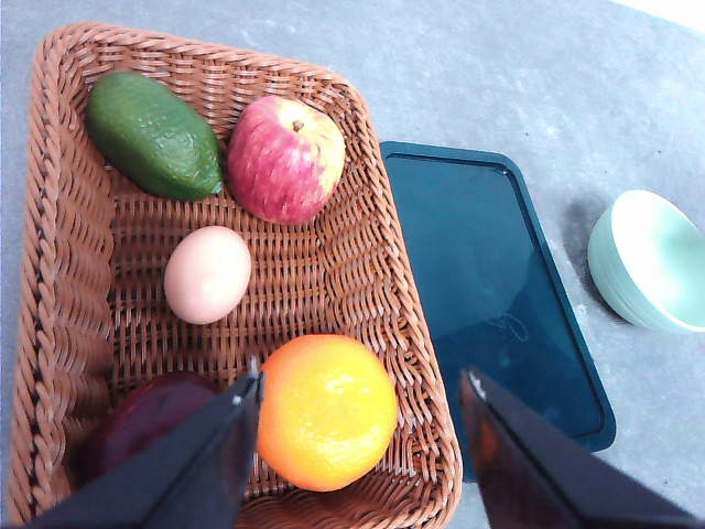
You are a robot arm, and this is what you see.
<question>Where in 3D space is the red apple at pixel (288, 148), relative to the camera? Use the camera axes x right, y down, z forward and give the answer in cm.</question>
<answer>(-4.5, -6.6, 28.5)</answer>
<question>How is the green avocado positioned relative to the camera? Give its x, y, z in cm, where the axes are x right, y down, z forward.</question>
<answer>(-11.9, -7.1, 27.4)</answer>
